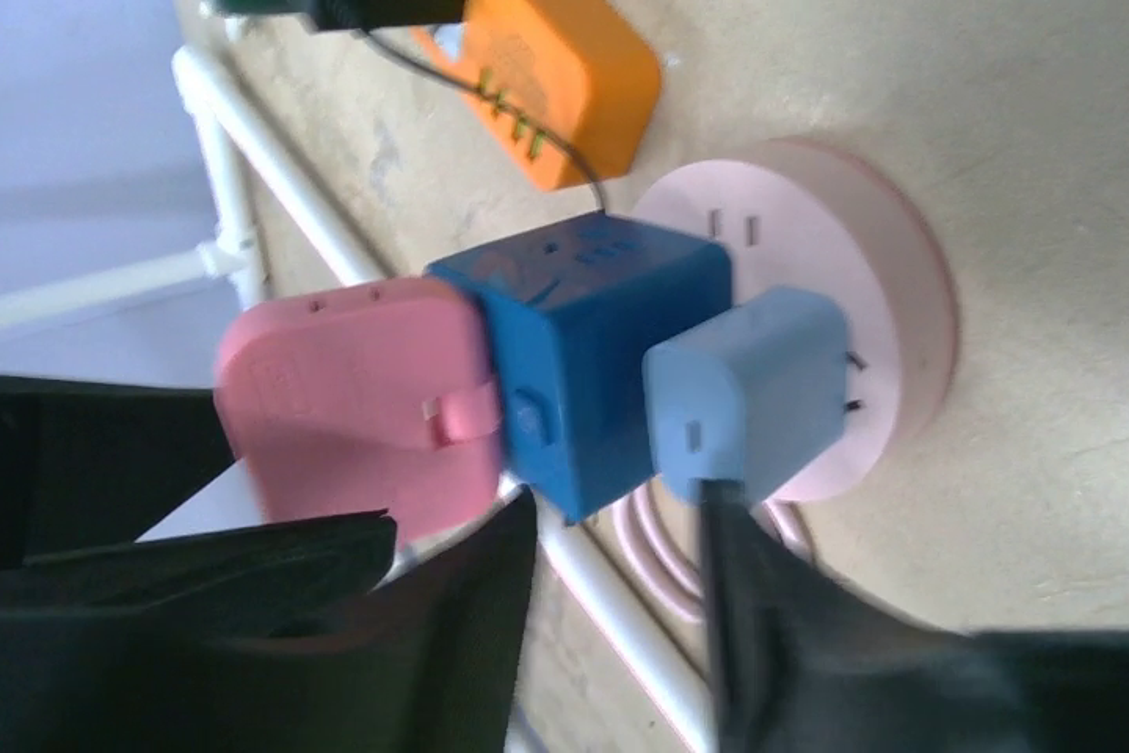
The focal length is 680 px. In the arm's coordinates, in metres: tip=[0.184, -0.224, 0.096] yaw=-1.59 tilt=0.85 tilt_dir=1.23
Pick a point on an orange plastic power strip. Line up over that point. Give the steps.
Orange plastic power strip: pixel (555, 55)
Where the gripper would land: (676, 463)
Offset right in the picture ≈ -0.095 m
Offset up in the picture ≈ 0.071 m
Picture right, in the arm's axes = (cos(yaw), sin(yaw)) = (cos(-1.59), sin(-1.59)) = (-0.019, -1.000)
Picture up, in the arm's axes = (-sin(yaw), cos(yaw)) = (1.000, -0.019)
Move = offset right × picture right + offset up × picture up = -0.095 × (-0.019, -1.000) + 0.071 × (1.000, -0.019) = (0.073, 0.094) m
Target = tip + move = (0.184, -0.224) + (0.073, 0.094) = (0.257, -0.130) m
Length of the move = √(0.073² + 0.094²) = 0.119 m
Lined up before the move (within 0.02 m)? 0.119 ≥ 0.02, so no
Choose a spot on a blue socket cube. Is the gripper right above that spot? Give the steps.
Blue socket cube: pixel (593, 286)
Where the gripper would land: (676, 463)
Offset right in the picture ≈ -0.032 m
Offset up in the picture ≈ 0.032 m
Picture right, in the arm's axes = (cos(yaw), sin(yaw)) = (cos(-1.59), sin(-1.59)) = (-0.019, -1.000)
Picture up, in the arm's axes = (-sin(yaw), cos(yaw)) = (1.000, -0.019)
Move = offset right × picture right + offset up × picture up = -0.032 × (-0.019, -1.000) + 0.032 × (1.000, -0.019) = (0.033, 0.031) m
Target = tip + move = (0.184, -0.224) + (0.033, 0.031) = (0.217, -0.193) m
Length of the move = √(0.033² + 0.031²) = 0.045 m
Lined up (within 0.02 m)? 0.045 ≥ 0.02, so no
